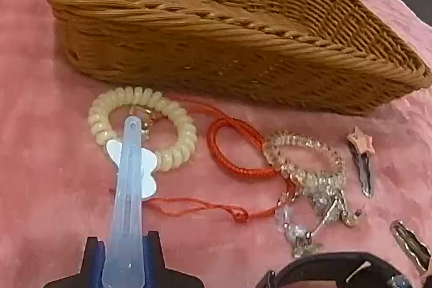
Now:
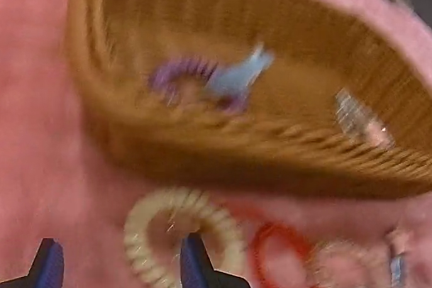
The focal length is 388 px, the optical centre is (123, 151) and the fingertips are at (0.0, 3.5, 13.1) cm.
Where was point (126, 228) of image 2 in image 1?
[90, 112]
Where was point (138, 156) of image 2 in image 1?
[99, 60]
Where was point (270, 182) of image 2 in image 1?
[225, 91]
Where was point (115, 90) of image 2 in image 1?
out of view
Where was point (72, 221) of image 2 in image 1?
[46, 113]
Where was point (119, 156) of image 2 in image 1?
[85, 68]
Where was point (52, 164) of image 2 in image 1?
[29, 76]
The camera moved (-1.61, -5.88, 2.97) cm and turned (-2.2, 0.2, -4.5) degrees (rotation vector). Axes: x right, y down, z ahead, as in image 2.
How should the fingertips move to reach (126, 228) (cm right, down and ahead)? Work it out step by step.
In image 1: (90, 112)
Lens distortion: small
Without the rotation = (90, 112) rotated by (2.2, -0.2, 4.5) degrees = (92, 94)
Parallax in y = 94 − 228 = -134 px
Pixels from centre = 94 − 151 = -57 px
Depth = (focal length × move down − pixels from centre × move ahead) / parallax = (388 × (-5.88) − (-57) × 2.97) / (-134) = (-2281.44 − (-169.29)) / (-134) = -2112.15 / (-134) = 15.8 cm
Right of the camera = (x − centre x) × depth / focal length = (126 − 123) × 15.8 / 388 = 0.1 cm
Down from the camera = (y − centre y) × depth / focal length = (228 − 151) × 15.8 / 388 = 3.1 cm
Offset = (right, down, depth) − fingertips = (0.1, 3.1, 15.8) − (0.0, 3.5, 13.1) = (0.1, -0.4, 2.7) cm
Between the fingers? no
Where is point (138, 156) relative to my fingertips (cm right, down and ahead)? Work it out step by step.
In image 1: (99, 60)
Lens distortion: small
Without the rotation = (99, 60) rotated by (2.2, -0.2, 4.5) degrees = (105, 42)
Parallax in y = 42 − 156 = -114 px
Pixels from centre = 42 − 151 = -109 px
Depth = (focal length × move down − pixels from centre × move ahead) / parallax = (388 × (-5.88) − (-109) × 2.97) / (-114) = (-2281.44 − (-323.73)) / (-114) = -1957.71 / (-114) = 17.2 cm
Right of the camera = (x − centre x) × depth / focal length = (138 − 123) × 17.2 / 388 = 0.7 cm
Down from the camera = (y − centre y) × depth / focal length = (156 − 151) × 17.2 / 388 = 0.2 cm
Offset = (right, down, depth) − fingertips = (0.7, 0.2, 17.2) − (0.0, 3.5, 13.1) = (0.7, -3.3, 4.1) cm
Between the fingers? no
